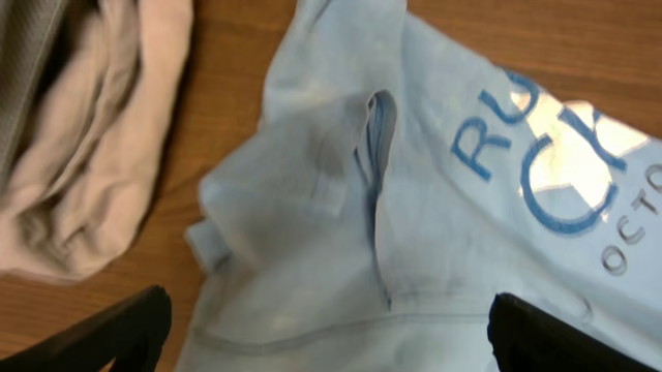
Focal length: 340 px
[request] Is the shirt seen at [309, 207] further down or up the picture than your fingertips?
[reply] Up
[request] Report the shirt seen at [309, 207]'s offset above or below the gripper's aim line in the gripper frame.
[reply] Down by 2.1 centimetres
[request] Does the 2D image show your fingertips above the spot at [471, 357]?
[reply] Yes
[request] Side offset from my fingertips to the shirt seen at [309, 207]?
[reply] Left by 1.2 centimetres
